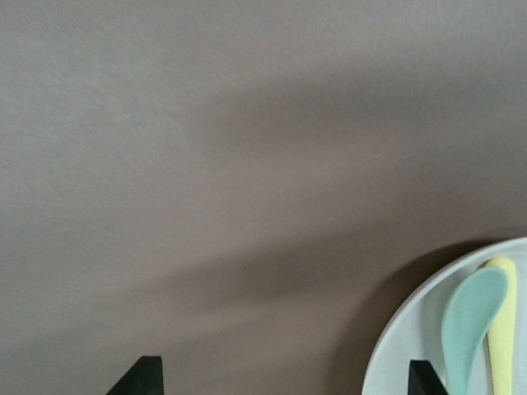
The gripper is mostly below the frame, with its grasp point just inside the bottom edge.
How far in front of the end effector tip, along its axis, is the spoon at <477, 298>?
Around 79 millimeters to go.
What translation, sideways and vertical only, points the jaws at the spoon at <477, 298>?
The offset is 106 millimeters right and 13 millimeters up.
